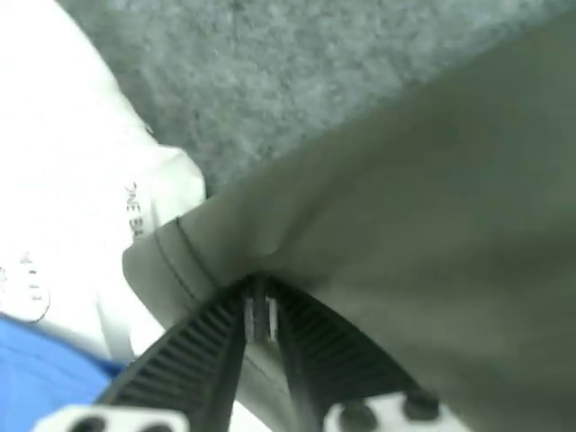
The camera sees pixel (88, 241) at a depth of 116 mm.
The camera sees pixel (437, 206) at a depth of 109 mm.
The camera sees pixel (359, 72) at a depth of 106 mm.
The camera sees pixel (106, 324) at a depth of 127 mm.
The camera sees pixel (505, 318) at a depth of 117 mm.
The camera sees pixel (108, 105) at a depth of 99 mm.
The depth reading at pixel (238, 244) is 117 mm.
